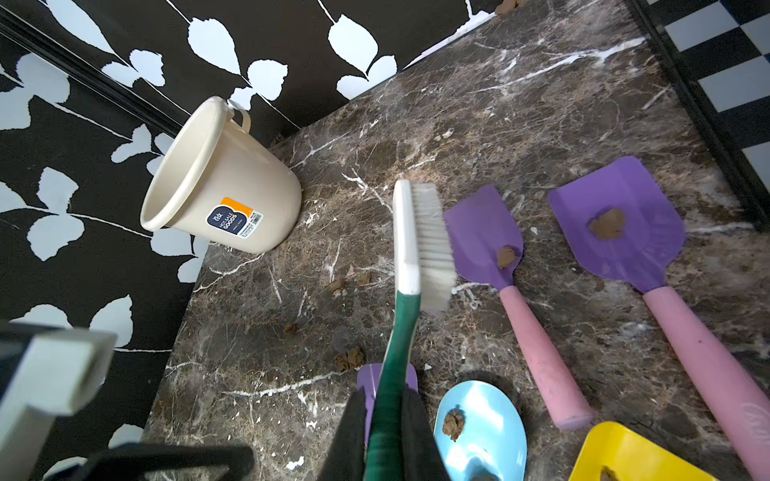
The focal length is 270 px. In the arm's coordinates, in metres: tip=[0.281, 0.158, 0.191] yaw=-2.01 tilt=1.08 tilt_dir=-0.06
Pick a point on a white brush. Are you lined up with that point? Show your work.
White brush: pixel (420, 241)
Spot straight below the gripper: (382, 400)
Offset right in the picture ≈ 0.009 m
Offset up in the picture ≈ 0.067 m
Picture right, in the arm's axes = (cos(yaw), sin(yaw)) = (cos(-2.01), sin(-2.01)) = (-0.425, -0.905)
Picture up, in the arm's axes = (-sin(yaw), cos(yaw)) = (0.905, -0.425)
Move = offset right × picture right + offset up × picture up = 0.009 × (-0.425, -0.905) + 0.067 × (0.905, -0.425) = (0.057, -0.037) m
Goal = tip + move = (0.281, 0.158) + (0.057, -0.037) = (0.338, 0.121) m
Distance to move = √(0.057² + (-0.037)²) = 0.068 m
Lined up (within 0.02 m)? 0.068 ≥ 0.02, so no
